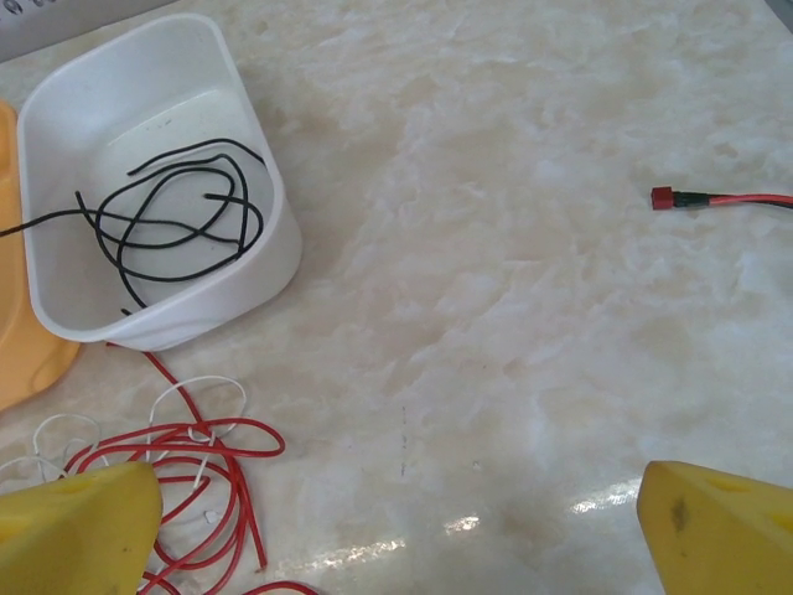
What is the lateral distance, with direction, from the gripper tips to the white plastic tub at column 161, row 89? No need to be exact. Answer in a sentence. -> I'd say 194 mm left.
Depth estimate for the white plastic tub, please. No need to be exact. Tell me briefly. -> 401 mm or so.
